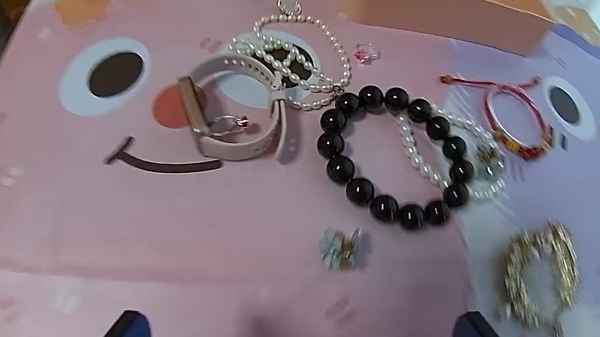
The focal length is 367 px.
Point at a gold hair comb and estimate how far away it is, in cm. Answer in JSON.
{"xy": [540, 270], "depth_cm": 19.5}
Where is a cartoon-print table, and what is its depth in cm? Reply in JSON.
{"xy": [193, 226], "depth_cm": 18.3}
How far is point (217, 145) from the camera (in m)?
0.180
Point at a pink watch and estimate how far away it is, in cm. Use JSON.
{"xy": [235, 116], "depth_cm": 20.5}
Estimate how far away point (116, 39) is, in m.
0.221
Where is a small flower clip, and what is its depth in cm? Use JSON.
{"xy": [344, 250], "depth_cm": 18.6}
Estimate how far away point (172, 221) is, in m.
0.183
